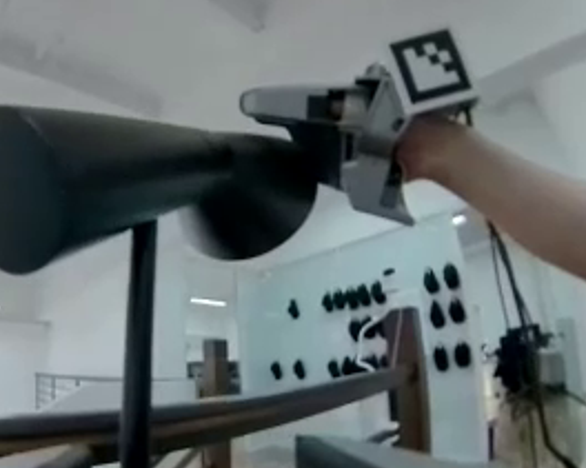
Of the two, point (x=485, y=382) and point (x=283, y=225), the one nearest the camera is point (x=283, y=225).
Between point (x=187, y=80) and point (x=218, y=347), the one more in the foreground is point (x=218, y=347).
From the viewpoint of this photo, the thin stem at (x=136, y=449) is 0.10m away.
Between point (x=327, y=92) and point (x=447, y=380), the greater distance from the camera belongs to point (x=447, y=380).
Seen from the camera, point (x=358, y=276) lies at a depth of 3.85m.
